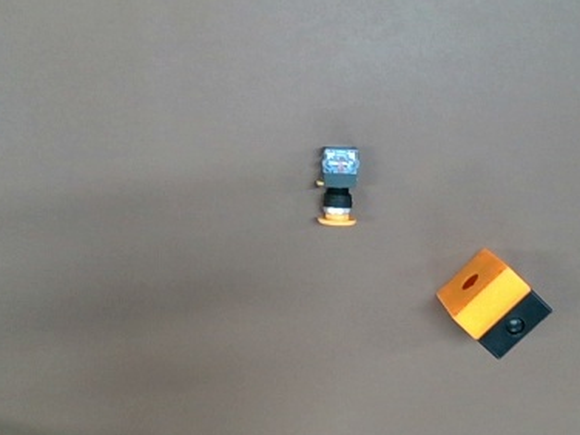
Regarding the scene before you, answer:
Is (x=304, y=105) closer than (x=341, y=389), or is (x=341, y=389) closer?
(x=304, y=105)

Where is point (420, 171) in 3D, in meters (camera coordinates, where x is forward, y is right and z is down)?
(0.615, 0.133, -0.046)

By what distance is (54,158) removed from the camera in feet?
2.016

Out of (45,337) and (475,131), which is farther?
(45,337)

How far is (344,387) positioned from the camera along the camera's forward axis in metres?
0.665

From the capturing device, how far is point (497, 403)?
668 mm

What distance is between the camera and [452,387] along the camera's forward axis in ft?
2.179

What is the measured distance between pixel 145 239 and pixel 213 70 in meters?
0.189

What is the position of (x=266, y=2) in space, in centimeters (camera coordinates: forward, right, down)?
(58.4, -2.3, -20.7)

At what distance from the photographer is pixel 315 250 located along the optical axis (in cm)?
63.3

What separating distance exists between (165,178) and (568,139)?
16.16 inches

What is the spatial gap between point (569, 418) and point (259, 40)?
53.8cm

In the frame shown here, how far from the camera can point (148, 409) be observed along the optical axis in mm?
671

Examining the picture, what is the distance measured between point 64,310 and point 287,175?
0.288 metres

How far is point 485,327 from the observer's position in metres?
0.569

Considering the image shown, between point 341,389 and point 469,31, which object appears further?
point 341,389

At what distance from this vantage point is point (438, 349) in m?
0.654

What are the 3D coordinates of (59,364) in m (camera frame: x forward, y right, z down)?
(0.660, -0.261, 0.166)

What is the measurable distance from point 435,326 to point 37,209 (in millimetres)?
445

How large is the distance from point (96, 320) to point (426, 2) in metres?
0.474

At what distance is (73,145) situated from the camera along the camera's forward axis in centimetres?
61.2
